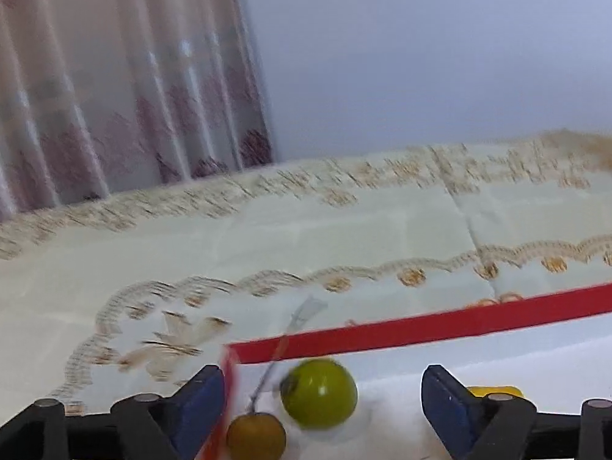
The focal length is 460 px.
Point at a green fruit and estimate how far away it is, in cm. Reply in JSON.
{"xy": [319, 394], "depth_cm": 19.9}
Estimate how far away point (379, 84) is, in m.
1.082
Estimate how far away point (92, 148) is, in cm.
82.3
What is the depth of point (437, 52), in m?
0.985
